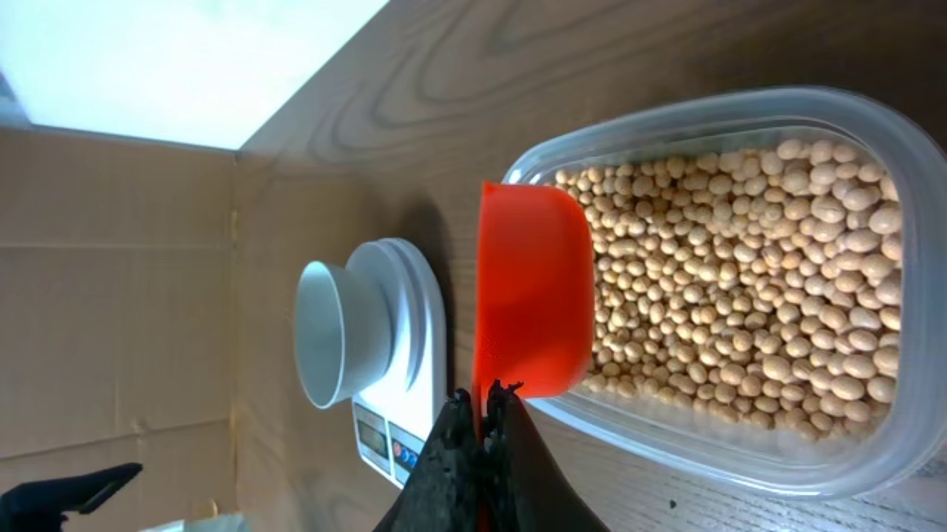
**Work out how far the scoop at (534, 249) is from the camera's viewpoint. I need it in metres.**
0.119

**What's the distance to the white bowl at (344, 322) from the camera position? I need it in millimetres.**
346

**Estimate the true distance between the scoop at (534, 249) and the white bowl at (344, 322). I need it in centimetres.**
25.5

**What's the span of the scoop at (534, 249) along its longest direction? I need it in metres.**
0.056

